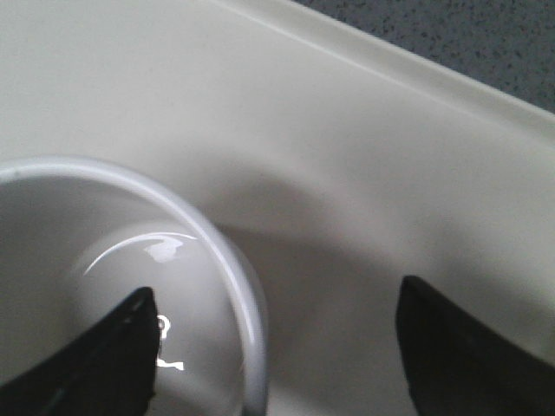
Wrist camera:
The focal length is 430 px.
From this vantage point, how far off is the point at (x=437, y=403)? -> About 3.7 inches.
Taking depth into account, what's the distance between the point at (x=389, y=394) and the point at (x=212, y=152)? -> About 4.7 inches.
How far is the point at (x=522, y=181) from me, looking through this camera? -> About 7.0 inches.
Am I right that the point at (x=212, y=152) is closer to the camera than the point at (x=15, y=213), or not? -> No.
